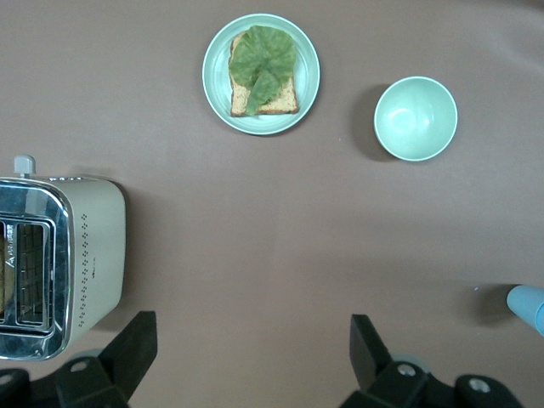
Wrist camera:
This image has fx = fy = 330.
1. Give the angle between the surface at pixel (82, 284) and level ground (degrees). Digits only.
90
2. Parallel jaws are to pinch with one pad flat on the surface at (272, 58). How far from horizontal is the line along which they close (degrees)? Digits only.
84
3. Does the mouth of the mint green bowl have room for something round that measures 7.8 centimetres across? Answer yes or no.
Yes.
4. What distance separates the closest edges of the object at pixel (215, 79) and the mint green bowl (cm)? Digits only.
10.2
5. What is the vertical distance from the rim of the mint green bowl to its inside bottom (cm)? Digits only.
4.0
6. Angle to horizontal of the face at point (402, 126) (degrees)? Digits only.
2
